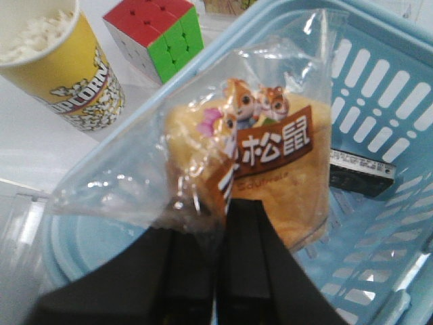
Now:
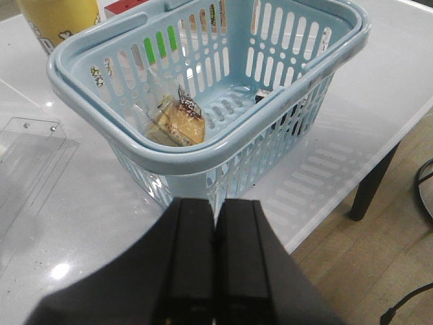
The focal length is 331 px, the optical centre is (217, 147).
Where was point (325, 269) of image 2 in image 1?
hidden
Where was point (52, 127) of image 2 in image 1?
hidden
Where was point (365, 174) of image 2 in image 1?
out of view
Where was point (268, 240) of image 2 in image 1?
on the gripper
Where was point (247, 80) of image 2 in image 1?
hidden
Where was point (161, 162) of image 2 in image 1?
out of view
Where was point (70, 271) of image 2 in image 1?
out of view
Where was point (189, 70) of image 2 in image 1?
hidden
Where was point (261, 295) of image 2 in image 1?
on the gripper
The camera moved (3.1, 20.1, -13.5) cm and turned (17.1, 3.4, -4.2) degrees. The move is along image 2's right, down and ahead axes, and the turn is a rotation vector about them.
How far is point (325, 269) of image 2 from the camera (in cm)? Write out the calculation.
Same point in image 1: hidden, so can't triangulate
Depth ≈ 115.7 cm
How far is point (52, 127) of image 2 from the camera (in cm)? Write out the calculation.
Same point in image 1: hidden, so can't triangulate
Depth ≈ 53.1 cm
